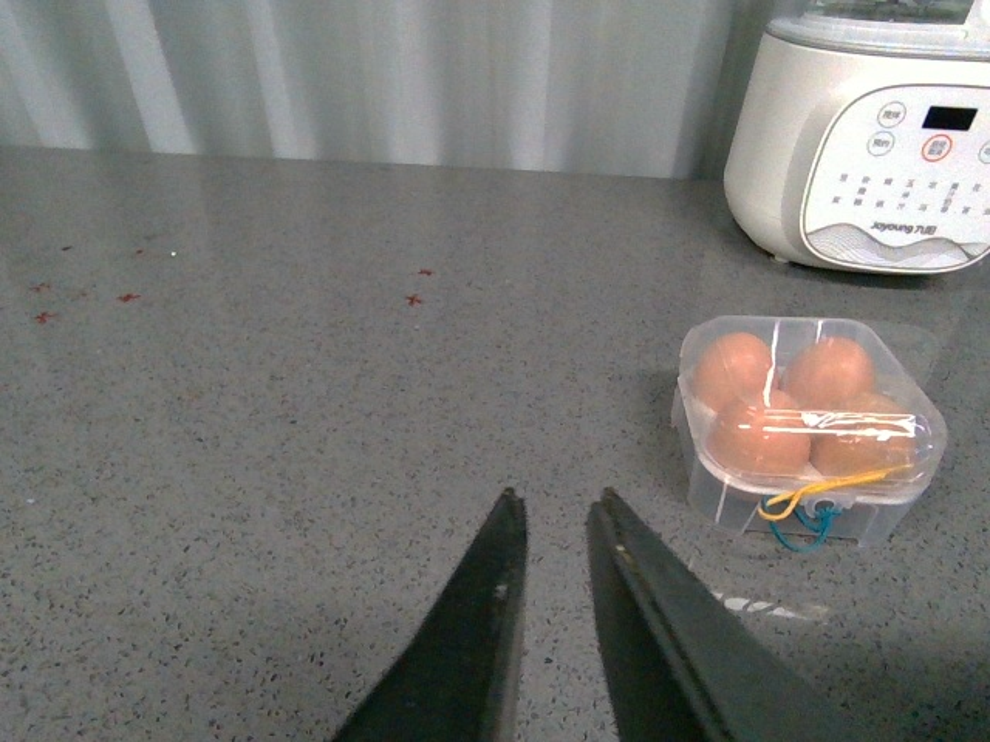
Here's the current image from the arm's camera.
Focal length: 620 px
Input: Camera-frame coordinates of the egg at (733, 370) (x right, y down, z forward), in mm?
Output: (113, -5, 292)
